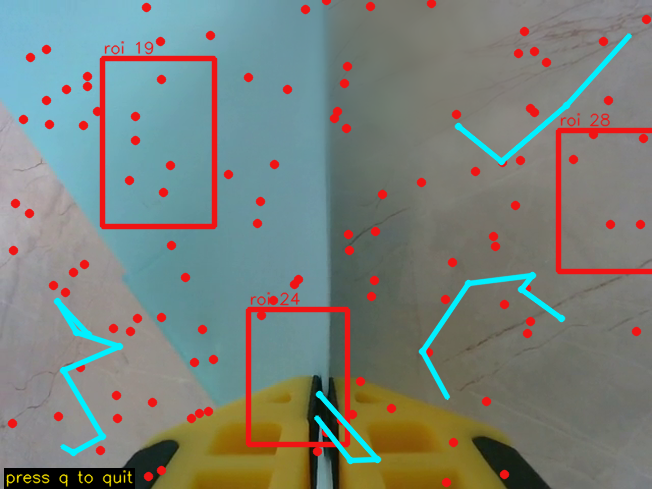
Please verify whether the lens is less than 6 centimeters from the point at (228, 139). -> No
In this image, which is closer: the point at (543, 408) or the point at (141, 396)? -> The point at (543, 408)
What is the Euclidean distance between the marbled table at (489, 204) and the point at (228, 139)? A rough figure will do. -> Approx. 7 centimeters
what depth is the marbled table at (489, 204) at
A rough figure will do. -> Approx. 9 centimeters
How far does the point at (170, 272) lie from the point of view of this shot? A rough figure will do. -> Approx. 13 centimeters
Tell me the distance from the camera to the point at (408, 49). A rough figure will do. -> Approx. 10 centimeters
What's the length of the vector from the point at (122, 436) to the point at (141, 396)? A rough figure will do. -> Approx. 2 centimeters
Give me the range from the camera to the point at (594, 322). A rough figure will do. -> Approx. 9 centimeters
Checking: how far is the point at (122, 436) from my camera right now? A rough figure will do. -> Approx. 14 centimeters
